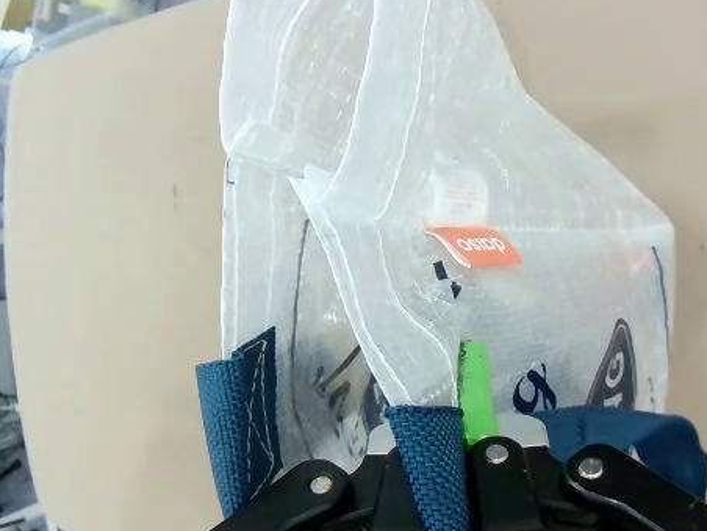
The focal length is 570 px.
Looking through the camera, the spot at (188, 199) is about 47 cm away.
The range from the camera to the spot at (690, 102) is 30 cm.
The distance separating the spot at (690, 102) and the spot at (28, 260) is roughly 66 cm.
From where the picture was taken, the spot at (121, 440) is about 54 cm away.
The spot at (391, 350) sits 11 cm from the camera.
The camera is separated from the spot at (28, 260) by 59 cm.
